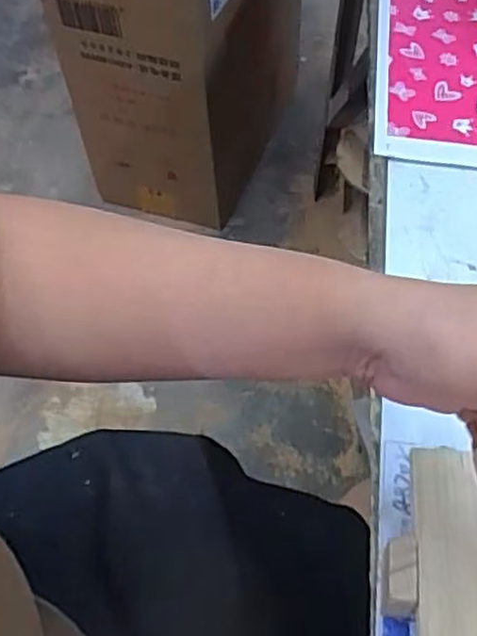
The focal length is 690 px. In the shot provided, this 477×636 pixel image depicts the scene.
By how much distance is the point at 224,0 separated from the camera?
95.6cm

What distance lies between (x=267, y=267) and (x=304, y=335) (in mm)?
32

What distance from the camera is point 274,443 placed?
1100 millimetres

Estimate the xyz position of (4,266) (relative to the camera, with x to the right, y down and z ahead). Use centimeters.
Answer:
(-9.6, -2.3, 29.1)

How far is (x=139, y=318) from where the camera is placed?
288mm

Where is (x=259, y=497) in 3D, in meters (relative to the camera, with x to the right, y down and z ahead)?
(0.018, 0.132, 0.548)

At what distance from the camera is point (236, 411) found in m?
1.114

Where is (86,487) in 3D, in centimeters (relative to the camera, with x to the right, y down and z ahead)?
(-9.7, 10.7, 48.0)

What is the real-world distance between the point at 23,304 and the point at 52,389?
88.8 cm

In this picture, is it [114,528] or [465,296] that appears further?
[114,528]

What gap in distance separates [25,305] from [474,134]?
0.356 meters

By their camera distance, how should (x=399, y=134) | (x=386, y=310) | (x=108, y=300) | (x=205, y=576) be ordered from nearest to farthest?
1. (x=386, y=310)
2. (x=108, y=300)
3. (x=205, y=576)
4. (x=399, y=134)

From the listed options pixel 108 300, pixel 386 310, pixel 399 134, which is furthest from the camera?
pixel 399 134

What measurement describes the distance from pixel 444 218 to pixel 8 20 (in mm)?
1509

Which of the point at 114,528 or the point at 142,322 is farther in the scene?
the point at 114,528

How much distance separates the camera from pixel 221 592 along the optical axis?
0.440m

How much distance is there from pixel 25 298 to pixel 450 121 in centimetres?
35.3

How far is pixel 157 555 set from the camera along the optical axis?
17.35 inches

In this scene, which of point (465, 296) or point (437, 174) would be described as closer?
point (465, 296)

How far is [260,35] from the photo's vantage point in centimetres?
119.0

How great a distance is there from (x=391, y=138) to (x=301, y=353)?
0.873ft

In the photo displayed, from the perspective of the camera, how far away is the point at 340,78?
40.34 inches

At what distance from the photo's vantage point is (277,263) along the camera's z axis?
0.929ft
